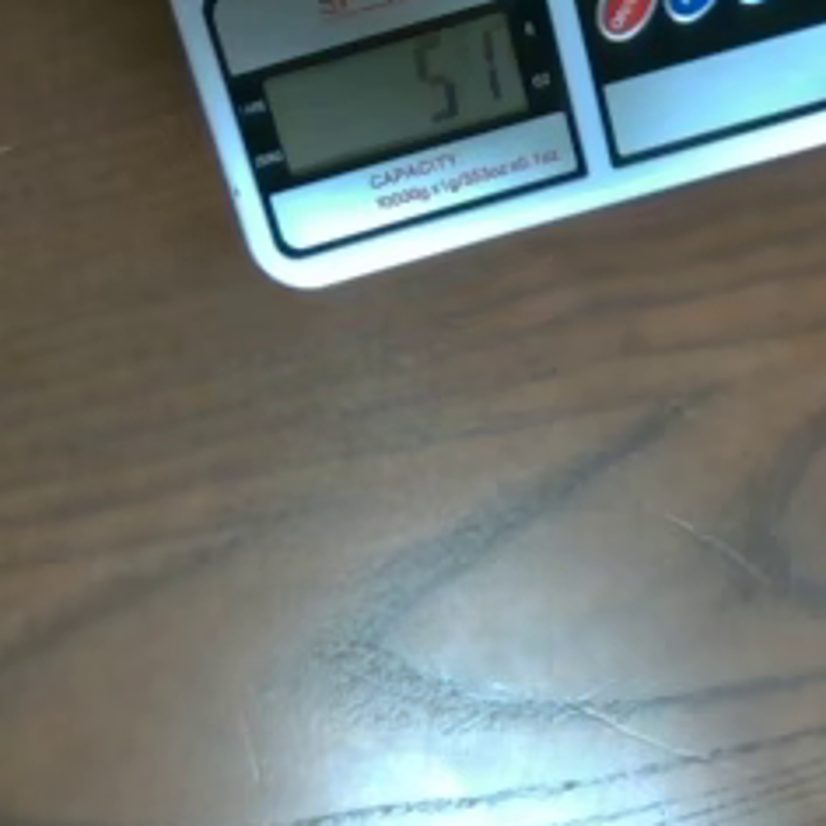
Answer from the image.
A grasp on the display at [428, 85] requires a jaw opening of about 0.8 inches.
Along its longest axis, the display at [428, 85] measures 2.0 inches.
